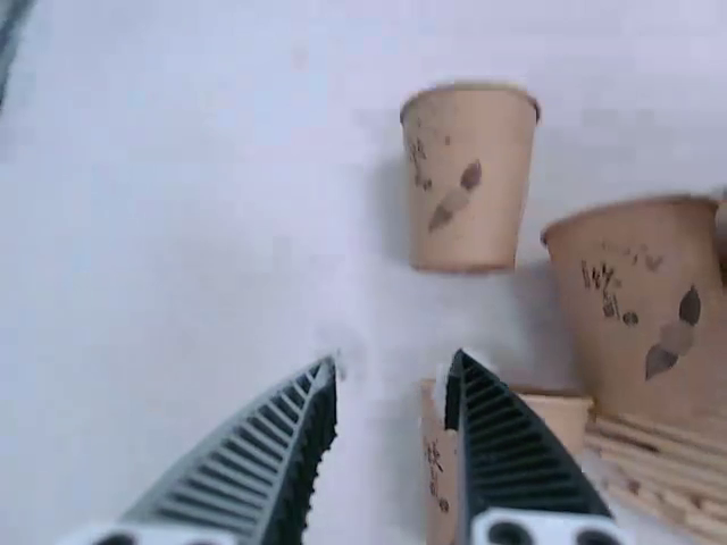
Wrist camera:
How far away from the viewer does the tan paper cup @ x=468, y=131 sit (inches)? 8.9
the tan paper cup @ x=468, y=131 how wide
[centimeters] 5.6
